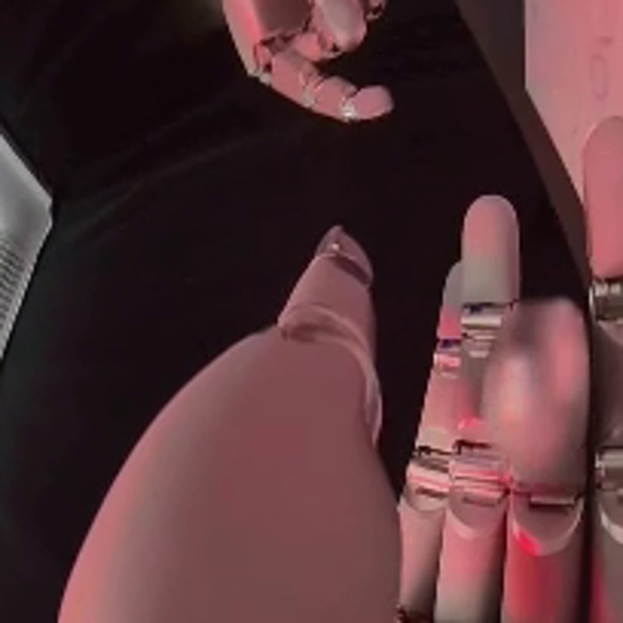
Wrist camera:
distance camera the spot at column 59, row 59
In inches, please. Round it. Roughly 47 in.
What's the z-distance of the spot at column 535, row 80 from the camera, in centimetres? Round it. It's about 34 cm away.
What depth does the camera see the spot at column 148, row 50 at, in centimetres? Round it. Somewhere near 114 cm.
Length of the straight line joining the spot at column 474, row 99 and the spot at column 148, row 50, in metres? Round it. Close to 0.94 m.
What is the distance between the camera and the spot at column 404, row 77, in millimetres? Its depth is about 985 mm.
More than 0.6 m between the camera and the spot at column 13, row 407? yep
